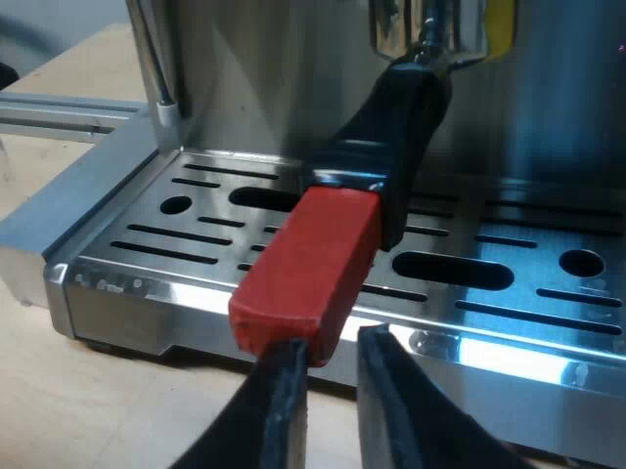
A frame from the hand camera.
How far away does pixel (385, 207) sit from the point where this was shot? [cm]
15.3 centimeters
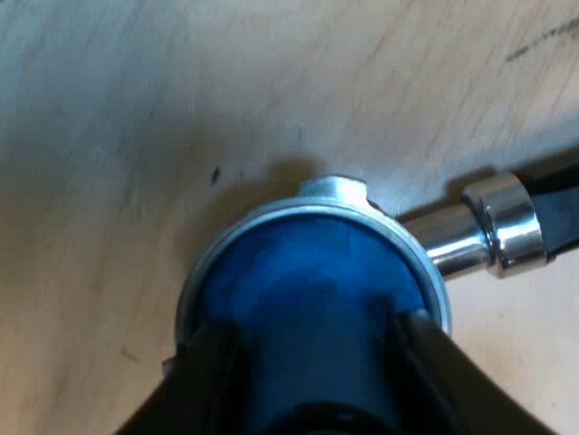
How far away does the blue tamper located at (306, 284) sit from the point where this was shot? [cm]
11.6 centimeters
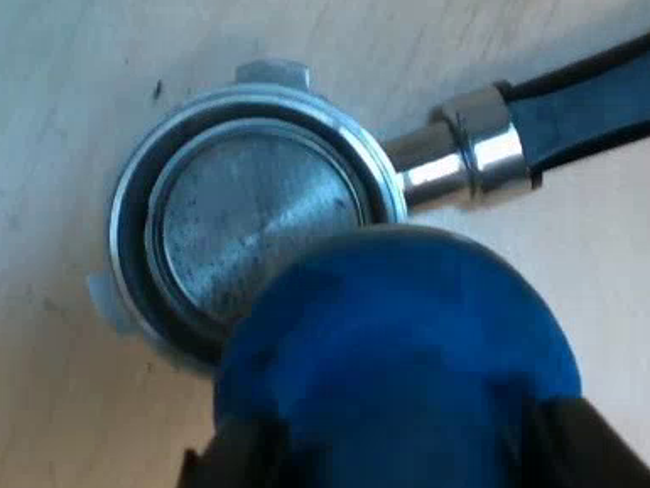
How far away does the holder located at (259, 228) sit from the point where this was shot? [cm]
22.0 centimeters
